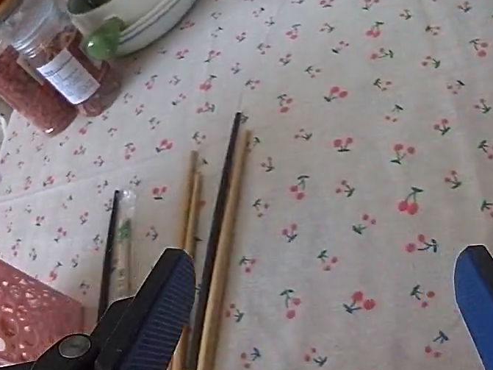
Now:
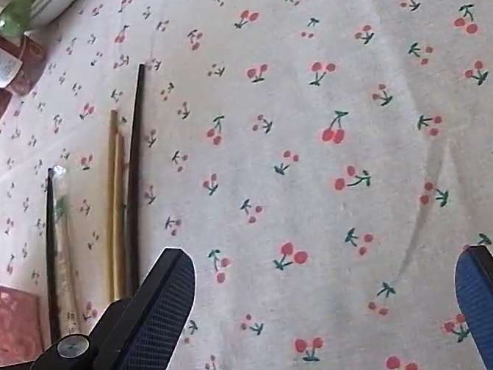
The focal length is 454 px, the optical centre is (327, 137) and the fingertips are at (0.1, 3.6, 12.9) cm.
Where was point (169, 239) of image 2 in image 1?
[242, 274]
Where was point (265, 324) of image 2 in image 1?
[328, 357]
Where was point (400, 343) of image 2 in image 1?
out of view
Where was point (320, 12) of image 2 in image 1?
[404, 101]
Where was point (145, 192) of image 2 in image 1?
[225, 231]
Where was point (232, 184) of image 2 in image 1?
[311, 235]
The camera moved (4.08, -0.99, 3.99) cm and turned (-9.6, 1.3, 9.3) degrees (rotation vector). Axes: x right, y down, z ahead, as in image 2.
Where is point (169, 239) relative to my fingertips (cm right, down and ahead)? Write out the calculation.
In image 1: (242, 274)
Lens distortion: too large to triangulate
Depth ≈ 24.0 cm
Right of the camera ≈ -8.9 cm
Down from the camera ≈ 5.7 cm
Offset = (right, down, depth) - fingertips = (-8.9, 5.7, 24.0) - (0.1, 3.6, 12.9) = (-9.0, 2.1, 11.1) cm
If I closed now, would that point be between the fingertips? no
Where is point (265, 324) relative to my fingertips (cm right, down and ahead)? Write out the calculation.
In image 1: (328, 357)
Lens distortion: too large to triangulate
Depth ≈ 19.9 cm
Right of the camera ≈ -2.9 cm
Down from the camera ≈ 8.8 cm
Offset = (right, down, depth) - fingertips = (-2.9, 8.8, 19.9) - (0.1, 3.6, 12.9) = (-3.0, 5.2, 7.0) cm
If I closed now, would that point be between the fingertips? no
